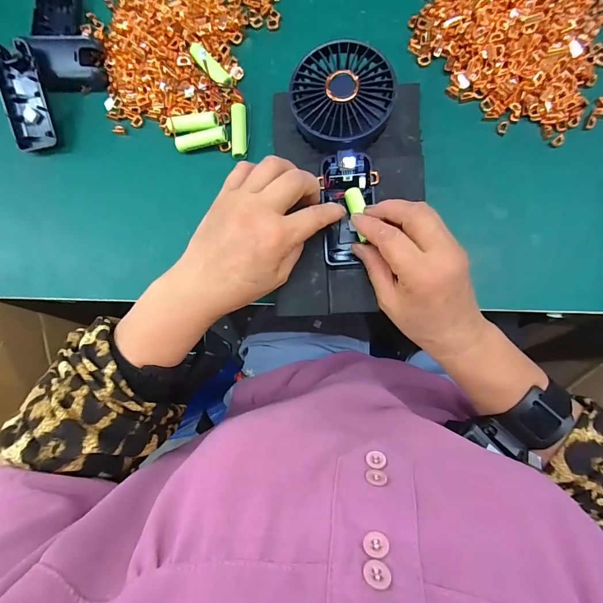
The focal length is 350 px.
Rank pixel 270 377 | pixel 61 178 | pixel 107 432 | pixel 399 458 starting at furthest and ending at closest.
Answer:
pixel 270 377 → pixel 61 178 → pixel 107 432 → pixel 399 458

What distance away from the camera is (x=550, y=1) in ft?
0.977

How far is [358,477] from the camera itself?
20.6 centimetres

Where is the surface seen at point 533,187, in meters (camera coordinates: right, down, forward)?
(0.215, -0.106, 0.320)

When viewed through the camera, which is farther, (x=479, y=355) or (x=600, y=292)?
(x=600, y=292)

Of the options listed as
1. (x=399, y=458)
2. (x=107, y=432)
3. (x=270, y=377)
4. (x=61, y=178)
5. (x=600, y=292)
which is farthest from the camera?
(x=270, y=377)

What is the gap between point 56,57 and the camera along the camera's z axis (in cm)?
34.5

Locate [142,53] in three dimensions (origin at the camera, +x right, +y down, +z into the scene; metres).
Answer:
(-0.153, -0.238, 0.333)

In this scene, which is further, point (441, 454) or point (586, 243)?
point (586, 243)

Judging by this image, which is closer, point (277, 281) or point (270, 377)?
point (277, 281)

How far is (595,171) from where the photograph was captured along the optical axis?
1.027 ft

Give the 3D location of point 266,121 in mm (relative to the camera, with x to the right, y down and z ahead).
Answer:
(-35, -177, 341)

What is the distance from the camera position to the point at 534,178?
320 millimetres

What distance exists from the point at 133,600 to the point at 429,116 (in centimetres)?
40.3

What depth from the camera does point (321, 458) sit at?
0.705 feet

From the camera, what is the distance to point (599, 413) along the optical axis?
258mm

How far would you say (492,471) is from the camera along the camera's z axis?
21.2 centimetres

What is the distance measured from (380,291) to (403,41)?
25.1 cm

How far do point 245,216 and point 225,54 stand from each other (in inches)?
8.56

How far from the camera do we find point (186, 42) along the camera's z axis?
331 millimetres

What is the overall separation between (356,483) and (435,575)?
0.055 m

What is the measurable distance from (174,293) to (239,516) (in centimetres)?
15.0

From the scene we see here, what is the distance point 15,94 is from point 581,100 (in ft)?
1.767
